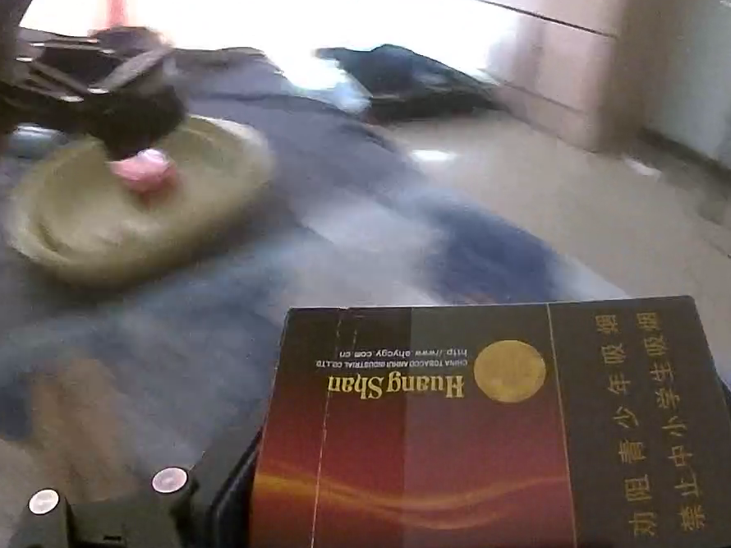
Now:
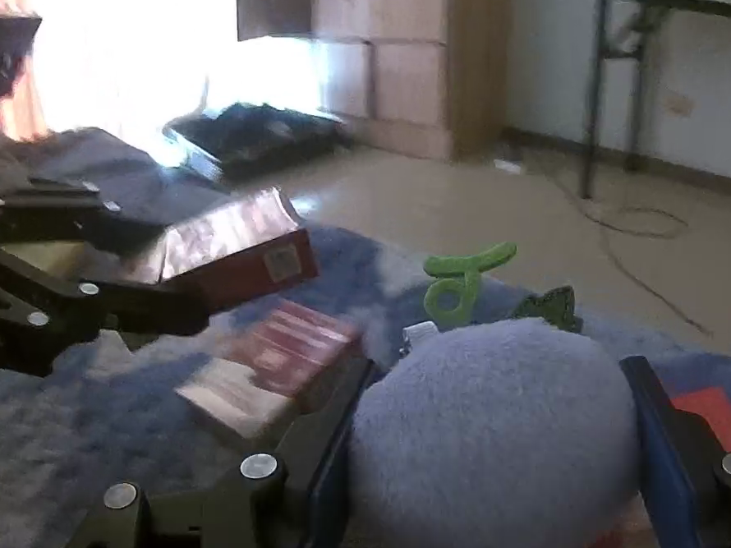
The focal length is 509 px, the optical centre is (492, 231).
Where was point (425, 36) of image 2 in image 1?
[588, 23]
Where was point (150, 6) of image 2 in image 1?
out of view
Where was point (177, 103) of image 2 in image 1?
[336, 34]
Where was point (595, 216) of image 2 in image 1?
[710, 238]
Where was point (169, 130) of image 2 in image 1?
[323, 55]
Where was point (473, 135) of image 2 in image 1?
[616, 130]
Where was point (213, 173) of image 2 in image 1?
[356, 106]
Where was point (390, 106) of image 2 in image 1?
[542, 82]
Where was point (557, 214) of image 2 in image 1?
[678, 227]
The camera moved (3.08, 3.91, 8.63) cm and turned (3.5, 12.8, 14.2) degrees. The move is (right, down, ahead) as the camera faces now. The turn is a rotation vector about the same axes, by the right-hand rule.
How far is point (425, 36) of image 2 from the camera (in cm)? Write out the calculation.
In image 1: (588, 23)
Lens distortion: too large to triangulate
Depth: about 186.9 cm
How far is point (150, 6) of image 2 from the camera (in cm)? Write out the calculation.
In image 1: out of view, so can't triangulate
Depth: about 170.1 cm
